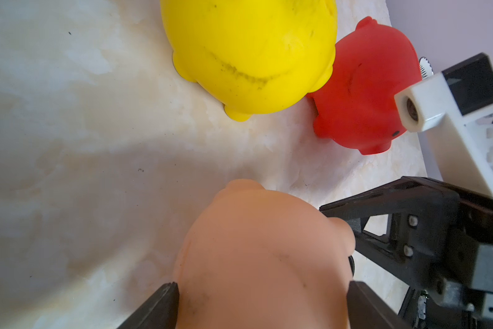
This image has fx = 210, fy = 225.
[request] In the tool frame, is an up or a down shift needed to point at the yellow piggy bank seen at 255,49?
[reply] Up.
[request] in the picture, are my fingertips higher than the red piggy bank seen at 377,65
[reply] No.
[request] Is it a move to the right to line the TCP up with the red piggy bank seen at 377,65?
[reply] Yes.
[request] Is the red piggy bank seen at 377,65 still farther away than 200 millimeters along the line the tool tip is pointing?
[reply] No.
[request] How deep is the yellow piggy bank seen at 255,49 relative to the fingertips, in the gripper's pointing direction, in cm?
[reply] 6.4 centimeters.
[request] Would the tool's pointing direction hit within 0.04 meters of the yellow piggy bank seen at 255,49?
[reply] No.
